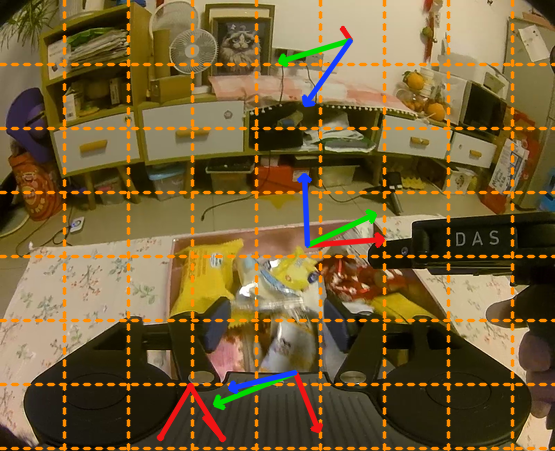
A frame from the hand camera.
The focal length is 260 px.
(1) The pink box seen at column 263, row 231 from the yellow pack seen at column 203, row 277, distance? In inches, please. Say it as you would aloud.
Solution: Five inches
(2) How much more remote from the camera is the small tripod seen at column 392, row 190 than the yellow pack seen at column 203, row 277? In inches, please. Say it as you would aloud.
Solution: Thirty-two inches
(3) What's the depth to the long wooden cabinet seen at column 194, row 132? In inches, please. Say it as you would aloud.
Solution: Thirty-two inches
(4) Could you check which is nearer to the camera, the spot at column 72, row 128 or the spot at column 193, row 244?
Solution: The spot at column 193, row 244
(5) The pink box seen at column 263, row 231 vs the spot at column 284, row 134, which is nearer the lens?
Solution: The pink box seen at column 263, row 231
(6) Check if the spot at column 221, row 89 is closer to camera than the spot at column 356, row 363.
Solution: No
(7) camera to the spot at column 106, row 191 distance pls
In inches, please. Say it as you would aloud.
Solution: Thirty-six inches
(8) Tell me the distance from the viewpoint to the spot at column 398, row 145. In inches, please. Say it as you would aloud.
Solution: Forty inches
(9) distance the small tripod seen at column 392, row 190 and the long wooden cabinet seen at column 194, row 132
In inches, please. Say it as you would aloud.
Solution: Thirty-two inches
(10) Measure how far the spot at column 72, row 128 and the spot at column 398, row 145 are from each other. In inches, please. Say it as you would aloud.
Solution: Fifty-three inches
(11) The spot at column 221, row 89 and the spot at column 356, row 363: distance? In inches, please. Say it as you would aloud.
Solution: Thirty-seven inches
